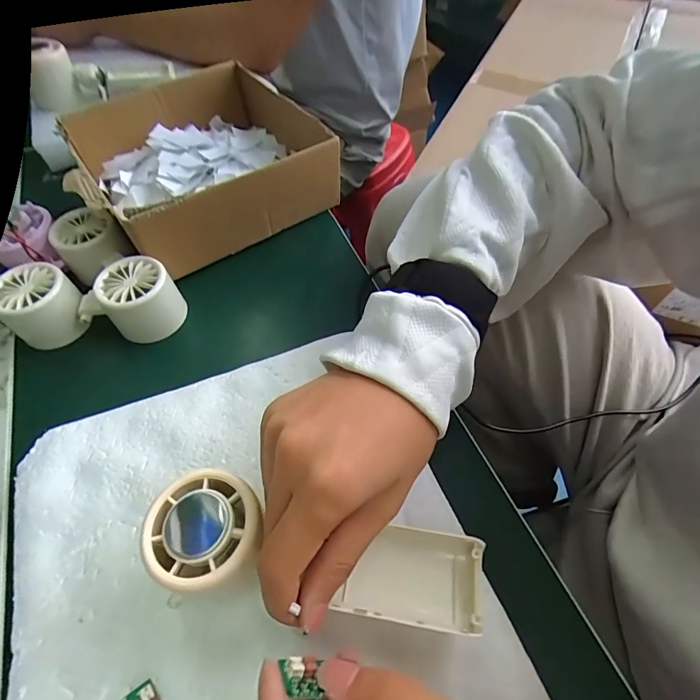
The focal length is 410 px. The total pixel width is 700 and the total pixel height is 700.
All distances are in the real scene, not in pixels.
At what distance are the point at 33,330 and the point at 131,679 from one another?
253 millimetres

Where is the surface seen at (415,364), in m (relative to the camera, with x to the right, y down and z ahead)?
(0.032, 0.007, 0.202)

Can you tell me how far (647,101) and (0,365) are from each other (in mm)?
483

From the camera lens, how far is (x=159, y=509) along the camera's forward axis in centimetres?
20.3

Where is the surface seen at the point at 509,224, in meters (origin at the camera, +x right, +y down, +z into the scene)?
(0.092, -0.072, 0.237)

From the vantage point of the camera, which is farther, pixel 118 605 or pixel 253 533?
pixel 118 605

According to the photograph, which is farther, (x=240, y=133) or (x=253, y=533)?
(x=240, y=133)

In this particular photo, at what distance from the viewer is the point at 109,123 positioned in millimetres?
434

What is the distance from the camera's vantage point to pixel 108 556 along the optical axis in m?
0.242

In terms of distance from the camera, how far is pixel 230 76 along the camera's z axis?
0.448 meters

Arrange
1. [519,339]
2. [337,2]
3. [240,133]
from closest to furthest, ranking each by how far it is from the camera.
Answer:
[519,339] → [240,133] → [337,2]

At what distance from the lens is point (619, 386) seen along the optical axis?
35.2 centimetres

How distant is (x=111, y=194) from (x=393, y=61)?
0.510 metres

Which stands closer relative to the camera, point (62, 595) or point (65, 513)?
point (62, 595)

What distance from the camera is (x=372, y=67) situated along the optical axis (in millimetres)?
665

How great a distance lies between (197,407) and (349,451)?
0.161 meters

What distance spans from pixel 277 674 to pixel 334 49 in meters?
0.752

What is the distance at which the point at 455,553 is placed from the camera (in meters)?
0.211

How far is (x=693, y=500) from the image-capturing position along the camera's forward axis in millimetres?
264

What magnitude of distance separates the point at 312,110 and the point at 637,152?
26.16 inches

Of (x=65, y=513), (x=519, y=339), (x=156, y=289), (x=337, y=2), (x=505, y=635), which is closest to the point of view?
(x=505, y=635)

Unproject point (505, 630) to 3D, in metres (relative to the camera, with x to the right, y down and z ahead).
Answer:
(0.083, 0.150, 0.220)

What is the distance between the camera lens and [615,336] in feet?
1.112
